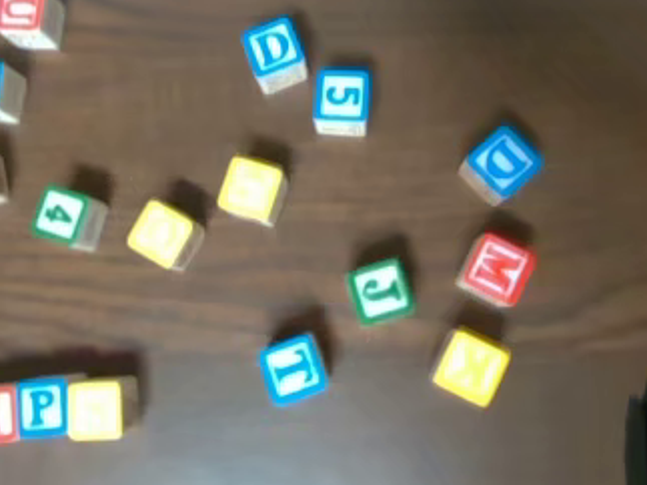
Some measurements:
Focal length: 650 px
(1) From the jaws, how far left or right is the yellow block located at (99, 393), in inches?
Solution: About 4.1 inches to the left, I think.
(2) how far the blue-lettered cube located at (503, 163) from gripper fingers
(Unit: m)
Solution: It measures 0.290 meters.
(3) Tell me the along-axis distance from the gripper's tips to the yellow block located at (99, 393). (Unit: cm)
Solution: 21.3 centimeters in the pointing direction.
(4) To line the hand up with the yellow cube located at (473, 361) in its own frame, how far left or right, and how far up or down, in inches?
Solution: To line the gripper up with the yellow cube located at (473, 361) in its own frame, it should move 3.8 inches to the right and 5.6 inches down.
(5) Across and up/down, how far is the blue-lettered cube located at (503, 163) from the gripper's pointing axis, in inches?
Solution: You'd move 4.6 inches to the right and 2.0 inches down.
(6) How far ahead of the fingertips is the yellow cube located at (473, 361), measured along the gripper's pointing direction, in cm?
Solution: Around 20.5 centimeters to go.
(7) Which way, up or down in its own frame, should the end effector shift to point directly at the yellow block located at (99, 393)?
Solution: In the gripper frame, the vertical direction toward the yellow block located at (99, 393) is down.
